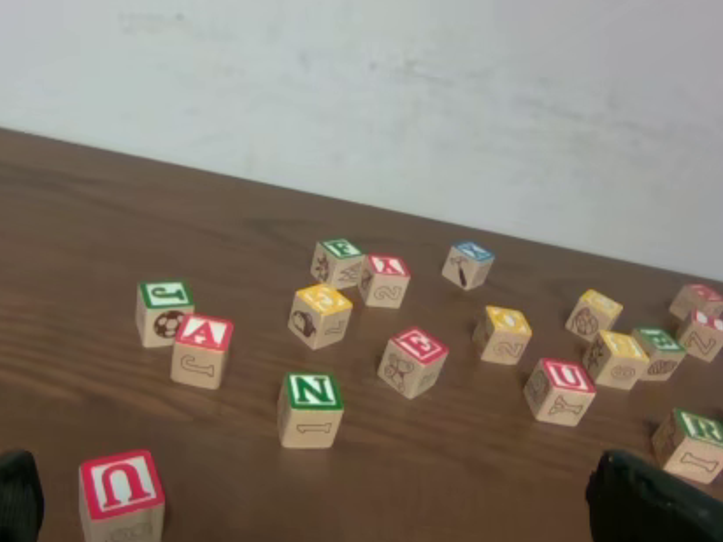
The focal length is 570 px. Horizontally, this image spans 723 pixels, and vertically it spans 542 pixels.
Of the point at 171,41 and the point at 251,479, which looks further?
the point at 171,41

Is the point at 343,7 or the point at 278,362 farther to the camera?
the point at 343,7

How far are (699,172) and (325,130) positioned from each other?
1.284ft

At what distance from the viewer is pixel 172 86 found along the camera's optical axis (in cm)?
55.6

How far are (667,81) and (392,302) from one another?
0.362 metres

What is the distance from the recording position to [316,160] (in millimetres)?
599

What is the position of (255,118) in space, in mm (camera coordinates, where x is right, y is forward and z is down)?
(-109, 575, -155)

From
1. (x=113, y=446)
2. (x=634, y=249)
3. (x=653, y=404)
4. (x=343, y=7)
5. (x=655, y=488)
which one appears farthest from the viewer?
(x=634, y=249)

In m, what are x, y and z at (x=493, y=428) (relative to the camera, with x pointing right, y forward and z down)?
(0.083, 0.369, 0.101)

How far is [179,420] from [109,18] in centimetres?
41.5

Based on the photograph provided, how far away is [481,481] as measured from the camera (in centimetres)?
32.8

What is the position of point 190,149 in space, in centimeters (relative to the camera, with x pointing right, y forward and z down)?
(-18.1, 58.8, -12.7)

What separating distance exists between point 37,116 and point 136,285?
0.295 meters

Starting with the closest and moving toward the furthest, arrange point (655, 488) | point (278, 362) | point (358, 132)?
point (655, 488) → point (278, 362) → point (358, 132)

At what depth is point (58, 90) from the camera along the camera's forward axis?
55.3 centimetres

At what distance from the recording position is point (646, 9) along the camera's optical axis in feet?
1.791

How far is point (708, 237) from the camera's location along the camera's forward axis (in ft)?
2.175

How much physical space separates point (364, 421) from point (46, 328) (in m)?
0.204

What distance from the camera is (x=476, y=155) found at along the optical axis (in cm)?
60.4

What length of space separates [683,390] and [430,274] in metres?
0.218

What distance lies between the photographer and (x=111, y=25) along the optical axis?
52.8 centimetres

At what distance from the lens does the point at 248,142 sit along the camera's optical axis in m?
0.586

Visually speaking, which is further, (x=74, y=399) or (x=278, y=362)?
(x=278, y=362)
